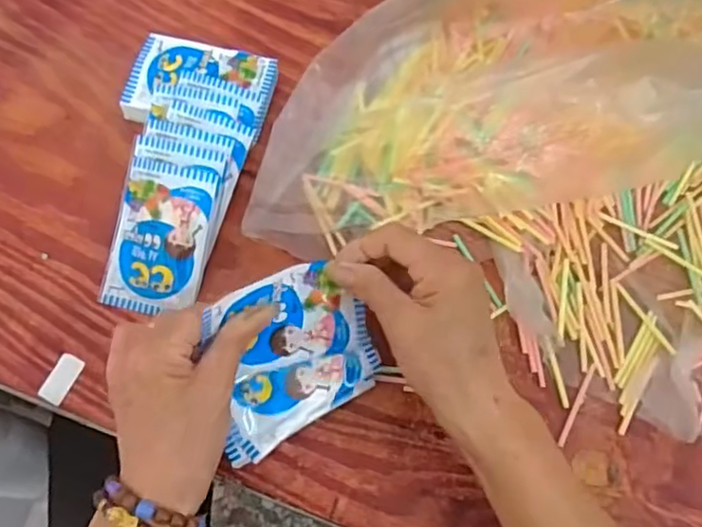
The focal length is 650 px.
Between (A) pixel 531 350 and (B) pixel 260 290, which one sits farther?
(A) pixel 531 350

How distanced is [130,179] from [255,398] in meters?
0.177

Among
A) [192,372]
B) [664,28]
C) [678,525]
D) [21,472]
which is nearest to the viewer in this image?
[192,372]

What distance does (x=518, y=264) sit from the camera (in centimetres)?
46.5

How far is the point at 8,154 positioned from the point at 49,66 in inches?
3.37

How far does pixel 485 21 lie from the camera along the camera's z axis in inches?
18.90

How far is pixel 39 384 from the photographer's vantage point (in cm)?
43.2

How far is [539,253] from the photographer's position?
469 mm

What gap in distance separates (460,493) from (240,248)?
0.226 meters

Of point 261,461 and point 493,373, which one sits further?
point 261,461

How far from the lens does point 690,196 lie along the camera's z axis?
49.4 cm

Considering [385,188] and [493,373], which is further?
[385,188]

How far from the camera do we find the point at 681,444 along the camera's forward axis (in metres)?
0.428

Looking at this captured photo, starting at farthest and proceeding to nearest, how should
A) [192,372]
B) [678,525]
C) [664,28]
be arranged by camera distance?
[664,28], [678,525], [192,372]

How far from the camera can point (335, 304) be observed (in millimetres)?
403

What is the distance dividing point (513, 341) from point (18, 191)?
37.6cm

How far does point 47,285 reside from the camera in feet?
1.501

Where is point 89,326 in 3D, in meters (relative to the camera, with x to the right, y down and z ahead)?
(-0.180, 0.044, 0.447)

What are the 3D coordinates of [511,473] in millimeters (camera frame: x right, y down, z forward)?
(83, 109, 336)

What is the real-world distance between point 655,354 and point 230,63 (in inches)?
14.84

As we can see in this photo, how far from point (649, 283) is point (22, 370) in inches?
17.44

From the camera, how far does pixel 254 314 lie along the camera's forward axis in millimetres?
370

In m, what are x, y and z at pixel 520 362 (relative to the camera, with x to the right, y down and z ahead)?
(0.117, 0.068, 0.447)
